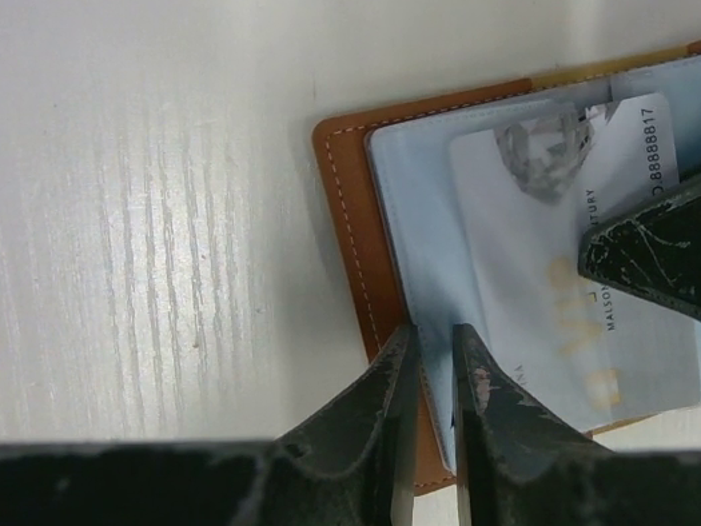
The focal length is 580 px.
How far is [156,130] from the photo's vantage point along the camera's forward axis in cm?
14.1

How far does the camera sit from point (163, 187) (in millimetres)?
144

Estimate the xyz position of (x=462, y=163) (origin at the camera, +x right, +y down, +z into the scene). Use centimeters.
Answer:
(2.7, -2.4, 13.7)

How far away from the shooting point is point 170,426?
15.2cm

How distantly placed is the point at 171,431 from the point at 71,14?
3.91 inches

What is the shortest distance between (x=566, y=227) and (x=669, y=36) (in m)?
0.065

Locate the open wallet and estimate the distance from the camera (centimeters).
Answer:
[350,210], 14.6 centimeters

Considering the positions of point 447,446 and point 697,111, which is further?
point 447,446

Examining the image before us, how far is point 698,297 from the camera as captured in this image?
12.0cm

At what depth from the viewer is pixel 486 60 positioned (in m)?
0.145

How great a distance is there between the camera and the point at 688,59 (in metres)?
0.129

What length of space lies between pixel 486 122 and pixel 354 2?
1.69 inches

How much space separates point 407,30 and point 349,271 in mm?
62

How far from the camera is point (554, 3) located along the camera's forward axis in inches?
5.66

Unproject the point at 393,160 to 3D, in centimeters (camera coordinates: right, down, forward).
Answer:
(1.1, -2.4, 13.8)

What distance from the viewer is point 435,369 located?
0.490 feet
